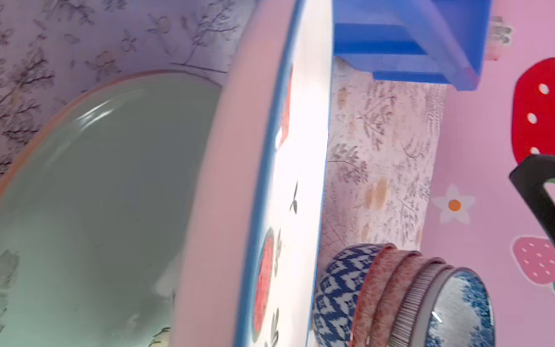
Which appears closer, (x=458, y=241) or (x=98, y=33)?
(x=98, y=33)

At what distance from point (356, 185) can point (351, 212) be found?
1.09 inches

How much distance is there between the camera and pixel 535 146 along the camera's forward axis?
766mm

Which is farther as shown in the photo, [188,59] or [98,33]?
[188,59]

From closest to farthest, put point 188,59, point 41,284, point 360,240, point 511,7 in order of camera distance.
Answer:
point 41,284 → point 188,59 → point 360,240 → point 511,7

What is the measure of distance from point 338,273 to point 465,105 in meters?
0.547

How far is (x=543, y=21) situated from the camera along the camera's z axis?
0.775 metres

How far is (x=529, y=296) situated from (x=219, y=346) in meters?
0.809

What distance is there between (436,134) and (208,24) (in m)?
0.586

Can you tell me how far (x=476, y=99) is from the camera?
0.809 metres

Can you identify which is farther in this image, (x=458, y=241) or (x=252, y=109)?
(x=458, y=241)

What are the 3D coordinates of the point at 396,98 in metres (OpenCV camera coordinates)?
(0.135, -0.086, 0.553)

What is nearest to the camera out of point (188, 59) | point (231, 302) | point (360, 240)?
point (231, 302)

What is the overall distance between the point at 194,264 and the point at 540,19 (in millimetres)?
861

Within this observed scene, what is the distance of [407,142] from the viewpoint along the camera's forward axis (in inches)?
24.40

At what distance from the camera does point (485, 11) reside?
39.4 centimetres

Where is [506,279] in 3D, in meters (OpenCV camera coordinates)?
(0.345, 0.154, 0.773)

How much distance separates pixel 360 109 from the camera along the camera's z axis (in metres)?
0.459

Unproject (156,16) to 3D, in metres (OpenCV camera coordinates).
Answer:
(-0.062, -0.074, 0.204)

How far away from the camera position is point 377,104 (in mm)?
497

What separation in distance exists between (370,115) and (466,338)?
21.2 centimetres

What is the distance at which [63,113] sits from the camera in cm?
16.3

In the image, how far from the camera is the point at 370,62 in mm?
372
